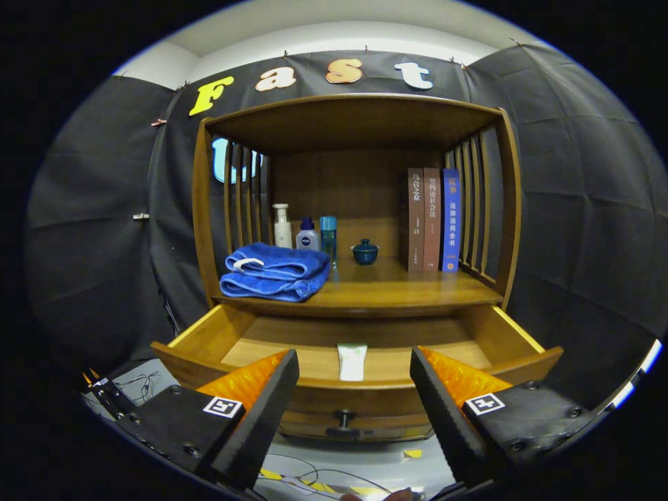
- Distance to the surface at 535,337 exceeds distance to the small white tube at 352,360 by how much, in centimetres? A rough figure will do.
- ~24 centimeters
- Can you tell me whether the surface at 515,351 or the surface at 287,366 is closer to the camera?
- the surface at 287,366
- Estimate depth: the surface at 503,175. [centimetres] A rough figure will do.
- ~29 centimeters
